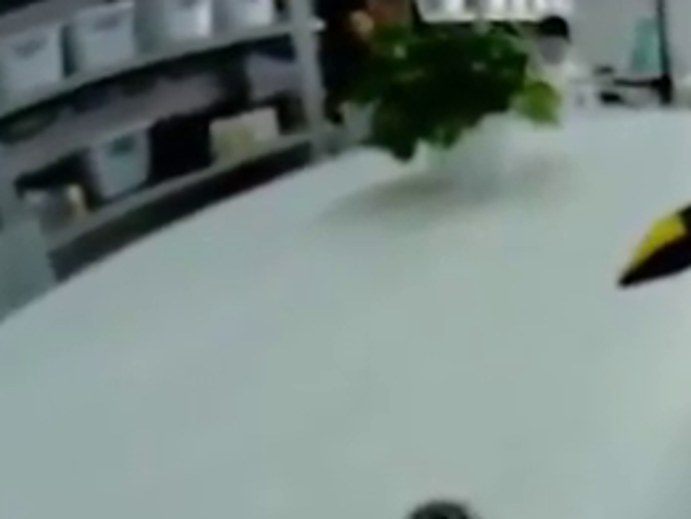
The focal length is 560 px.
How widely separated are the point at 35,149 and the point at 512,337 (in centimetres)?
251.2

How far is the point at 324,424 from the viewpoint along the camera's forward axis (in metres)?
0.405

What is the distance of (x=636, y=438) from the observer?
309mm

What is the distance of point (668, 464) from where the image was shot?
0.918 feet

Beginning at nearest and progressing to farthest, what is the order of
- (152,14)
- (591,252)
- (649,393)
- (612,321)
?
(649,393) < (612,321) < (591,252) < (152,14)

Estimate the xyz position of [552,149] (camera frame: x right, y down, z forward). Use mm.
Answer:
(425, -250, 1143)

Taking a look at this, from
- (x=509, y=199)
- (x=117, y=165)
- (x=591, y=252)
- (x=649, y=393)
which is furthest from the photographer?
(x=117, y=165)

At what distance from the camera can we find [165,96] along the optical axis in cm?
262.6

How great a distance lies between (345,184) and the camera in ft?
3.794

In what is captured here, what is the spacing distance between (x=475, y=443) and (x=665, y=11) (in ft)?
6.846

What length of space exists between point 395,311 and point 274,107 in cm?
252.2

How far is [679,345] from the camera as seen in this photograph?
1.288 ft

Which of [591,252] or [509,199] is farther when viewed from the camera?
[509,199]

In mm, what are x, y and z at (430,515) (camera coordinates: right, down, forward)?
(42, 134, 272)

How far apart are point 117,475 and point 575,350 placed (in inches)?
15.22

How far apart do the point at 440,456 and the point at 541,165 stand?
0.807 m

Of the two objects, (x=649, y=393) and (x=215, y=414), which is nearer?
(x=649, y=393)

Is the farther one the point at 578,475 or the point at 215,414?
the point at 215,414

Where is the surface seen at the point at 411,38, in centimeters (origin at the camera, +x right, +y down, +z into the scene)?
(9.1, -37.9, 90.6)

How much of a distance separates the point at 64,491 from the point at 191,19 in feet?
7.018

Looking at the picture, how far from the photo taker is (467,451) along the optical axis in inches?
13.37

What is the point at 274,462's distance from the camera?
377 mm

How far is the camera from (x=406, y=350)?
0.477 m
